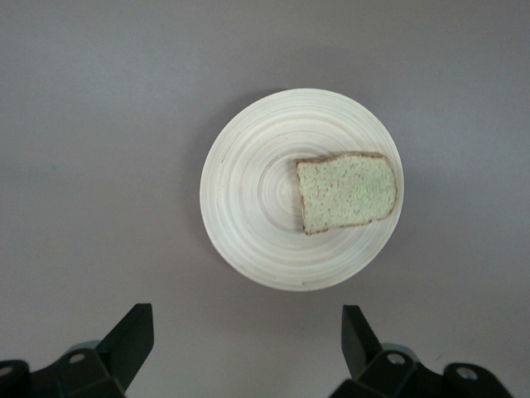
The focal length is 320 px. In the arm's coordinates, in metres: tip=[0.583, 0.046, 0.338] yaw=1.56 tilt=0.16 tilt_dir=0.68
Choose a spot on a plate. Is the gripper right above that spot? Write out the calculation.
Plate: at (248, 191)
Where the gripper would land: (238, 198)
Offset right in the picture ≈ 0.016 m
Offset up in the picture ≈ 0.010 m
Picture right, in the arm's axes = (cos(yaw), sin(yaw)) = (cos(1.56), sin(1.56)) = (0.011, 1.000)
Picture up, in the arm's axes = (-sin(yaw), cos(yaw)) = (-1.000, 0.011)
Move = offset right × picture right + offset up × picture up = 0.016 × (0.011, 1.000) + 0.010 × (-1.000, 0.011) = (-0.010, 0.016) m
New position = tip + move = (0.583, 0.046) + (-0.010, 0.016) = (0.573, 0.062) m
Distance to move = √((-0.010)² + 0.016²) = 0.019 m
Lined up (within 0.02 m)? 0.019 < 0.02, so yes
